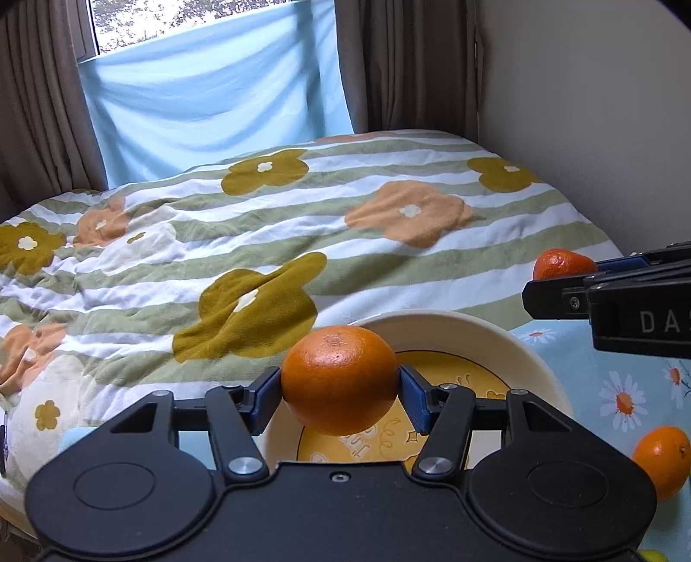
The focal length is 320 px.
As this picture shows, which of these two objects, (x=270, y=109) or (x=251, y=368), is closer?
(x=251, y=368)

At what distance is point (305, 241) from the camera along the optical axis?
66.4 centimetres

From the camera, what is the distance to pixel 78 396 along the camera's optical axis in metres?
0.434

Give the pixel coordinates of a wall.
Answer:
[605, 129]

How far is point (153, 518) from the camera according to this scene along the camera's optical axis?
0.040 meters

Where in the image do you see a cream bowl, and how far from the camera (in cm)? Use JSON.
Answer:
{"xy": [539, 368], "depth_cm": 18.9}

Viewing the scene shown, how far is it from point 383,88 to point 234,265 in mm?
992

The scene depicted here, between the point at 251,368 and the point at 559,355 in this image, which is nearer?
the point at 559,355

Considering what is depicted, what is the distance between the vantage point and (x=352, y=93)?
1115mm

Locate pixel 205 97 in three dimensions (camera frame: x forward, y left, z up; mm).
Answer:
(1054, 559, 840)

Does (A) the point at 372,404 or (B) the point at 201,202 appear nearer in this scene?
(A) the point at 372,404

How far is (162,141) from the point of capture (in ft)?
3.670

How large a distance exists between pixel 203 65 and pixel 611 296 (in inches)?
57.05

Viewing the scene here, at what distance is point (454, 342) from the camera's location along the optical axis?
228 mm

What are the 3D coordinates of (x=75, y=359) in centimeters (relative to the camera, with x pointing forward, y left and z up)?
(49.0, 54.7, -12.1)

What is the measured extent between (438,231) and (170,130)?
46.83 inches

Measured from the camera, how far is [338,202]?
2.484 ft

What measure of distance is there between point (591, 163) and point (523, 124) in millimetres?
329

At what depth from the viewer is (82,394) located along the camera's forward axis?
0.435 m
